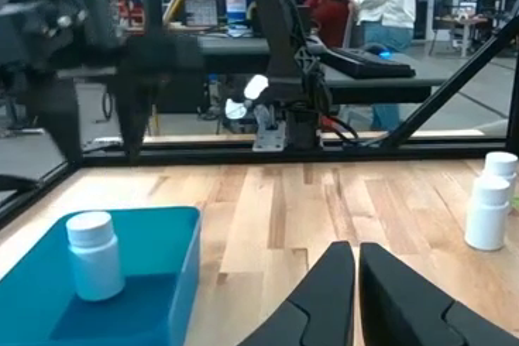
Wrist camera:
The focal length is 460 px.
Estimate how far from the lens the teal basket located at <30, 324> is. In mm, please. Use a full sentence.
The teal basket located at <30, 324> appears at a camera distance of 345 mm.
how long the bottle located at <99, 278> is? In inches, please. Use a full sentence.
The longest measurement of the bottle located at <99, 278> is around 3 in.
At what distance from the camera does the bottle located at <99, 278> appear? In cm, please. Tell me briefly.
The bottle located at <99, 278> sits 40 cm from the camera.
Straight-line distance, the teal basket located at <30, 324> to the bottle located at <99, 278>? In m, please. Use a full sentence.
The real-world distance between the teal basket located at <30, 324> and the bottle located at <99, 278> is approximately 0.07 m.
